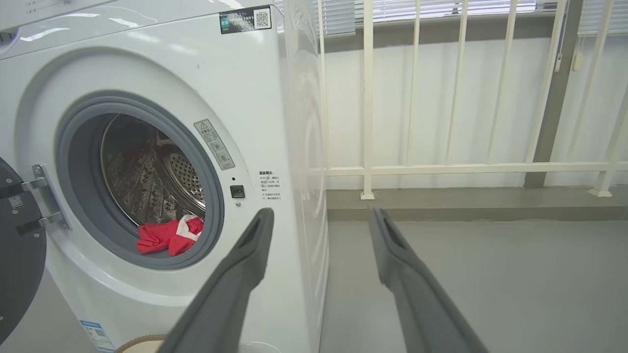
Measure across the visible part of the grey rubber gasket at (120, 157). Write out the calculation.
True size ~ 32.5 cm
Opposite edges: (79, 101), (197, 260)
Apparent size = sqrt((197 - 79)**2 + (260 - 101)**2) = 198 px
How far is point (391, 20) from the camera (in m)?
1.056
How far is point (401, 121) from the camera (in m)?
1.184
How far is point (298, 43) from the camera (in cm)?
38.7
